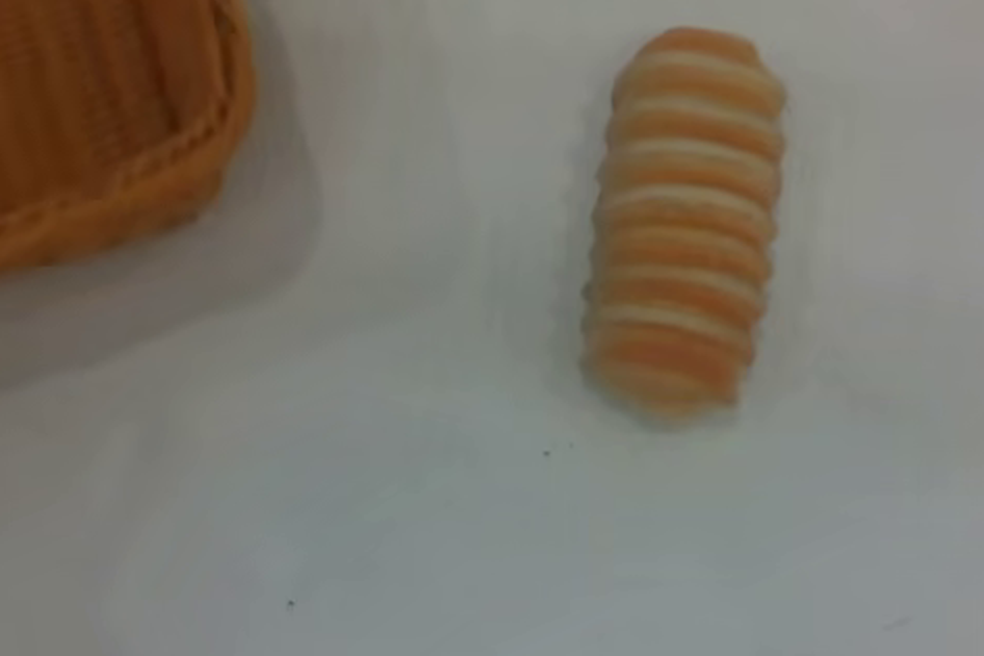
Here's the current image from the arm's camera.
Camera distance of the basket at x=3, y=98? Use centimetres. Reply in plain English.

Around 49.8cm.

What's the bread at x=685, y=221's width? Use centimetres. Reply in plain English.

About 6.3cm across.

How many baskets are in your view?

One

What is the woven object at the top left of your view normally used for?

Holding or carrying things

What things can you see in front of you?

A ridged bread roll and part of a woven basket on a white surface

